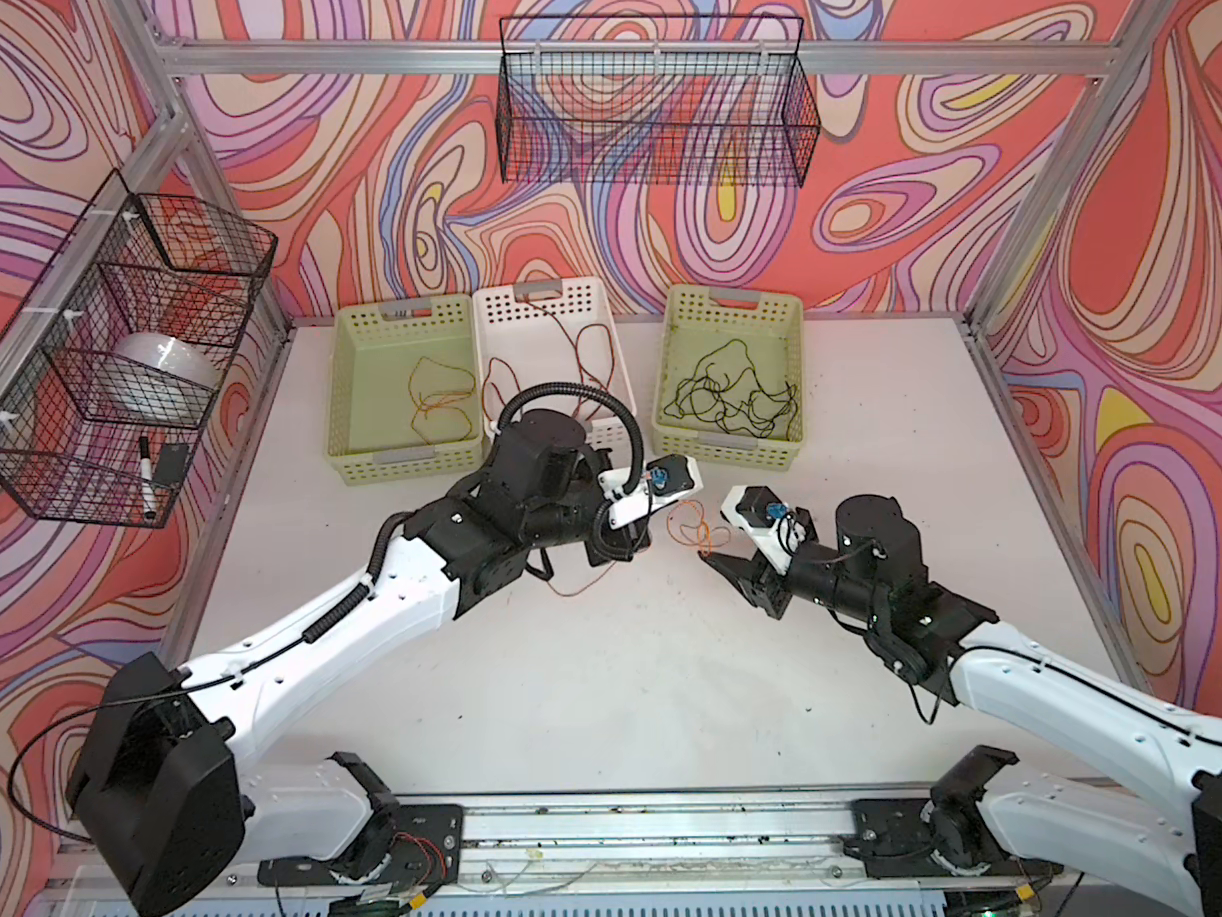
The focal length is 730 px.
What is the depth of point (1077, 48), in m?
0.94
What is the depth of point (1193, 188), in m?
0.84
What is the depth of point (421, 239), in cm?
116.2
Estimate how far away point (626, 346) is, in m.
1.24
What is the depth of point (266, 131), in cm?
101.3
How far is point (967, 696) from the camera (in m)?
0.58
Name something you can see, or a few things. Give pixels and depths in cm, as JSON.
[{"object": "orange cable", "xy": [444, 407], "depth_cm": 109.7}]
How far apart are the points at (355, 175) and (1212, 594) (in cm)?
119.0
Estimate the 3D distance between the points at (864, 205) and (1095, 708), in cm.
81.7
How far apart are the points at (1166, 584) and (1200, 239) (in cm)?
40.4
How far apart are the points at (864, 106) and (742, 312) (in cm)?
34.9
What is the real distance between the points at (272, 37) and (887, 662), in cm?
98.3
